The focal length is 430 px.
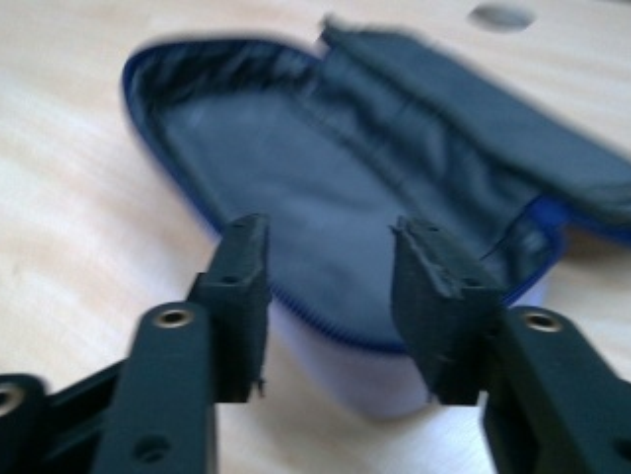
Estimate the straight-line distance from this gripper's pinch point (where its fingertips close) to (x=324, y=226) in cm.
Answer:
10.0

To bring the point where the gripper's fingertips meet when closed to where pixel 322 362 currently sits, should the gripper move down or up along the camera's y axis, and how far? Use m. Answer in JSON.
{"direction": "down", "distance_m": 0.040}

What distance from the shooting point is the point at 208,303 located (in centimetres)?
7.6

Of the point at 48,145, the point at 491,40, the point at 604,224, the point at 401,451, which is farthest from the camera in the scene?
the point at 491,40

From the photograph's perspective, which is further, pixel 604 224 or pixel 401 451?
pixel 604 224

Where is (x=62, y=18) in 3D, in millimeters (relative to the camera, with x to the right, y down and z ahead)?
(-219, -188, 357)

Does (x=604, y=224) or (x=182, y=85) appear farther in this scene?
(x=182, y=85)

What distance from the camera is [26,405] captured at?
0.185 feet

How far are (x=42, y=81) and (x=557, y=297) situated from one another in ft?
1.135

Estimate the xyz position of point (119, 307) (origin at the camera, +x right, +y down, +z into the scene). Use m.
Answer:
(-0.085, 0.030, 0.182)

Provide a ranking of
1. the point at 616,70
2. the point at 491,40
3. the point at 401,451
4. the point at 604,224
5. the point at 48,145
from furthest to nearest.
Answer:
the point at 491,40, the point at 616,70, the point at 48,145, the point at 604,224, the point at 401,451

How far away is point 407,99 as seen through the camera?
0.237 m

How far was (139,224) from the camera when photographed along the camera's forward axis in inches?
8.38

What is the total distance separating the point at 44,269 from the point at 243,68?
16.3 cm

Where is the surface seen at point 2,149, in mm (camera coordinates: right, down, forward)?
(-188, -53, 248)

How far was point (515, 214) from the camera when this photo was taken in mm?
195

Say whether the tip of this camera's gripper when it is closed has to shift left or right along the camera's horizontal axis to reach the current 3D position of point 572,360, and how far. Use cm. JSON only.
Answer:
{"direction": "right", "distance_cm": 3.4}

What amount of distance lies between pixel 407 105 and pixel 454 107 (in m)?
0.025

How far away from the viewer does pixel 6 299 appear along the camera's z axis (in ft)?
0.599

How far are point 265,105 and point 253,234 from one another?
7.40 inches

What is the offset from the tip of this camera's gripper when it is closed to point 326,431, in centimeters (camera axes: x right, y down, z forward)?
(0.0, 6.0, 3.9)

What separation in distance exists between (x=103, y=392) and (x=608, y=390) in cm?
7.3

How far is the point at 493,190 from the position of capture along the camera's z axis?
0.664 ft

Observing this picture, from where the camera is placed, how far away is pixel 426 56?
0.864 feet

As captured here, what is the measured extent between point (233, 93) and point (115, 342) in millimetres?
167

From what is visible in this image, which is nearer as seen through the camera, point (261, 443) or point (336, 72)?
point (261, 443)

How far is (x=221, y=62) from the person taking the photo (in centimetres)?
26.1
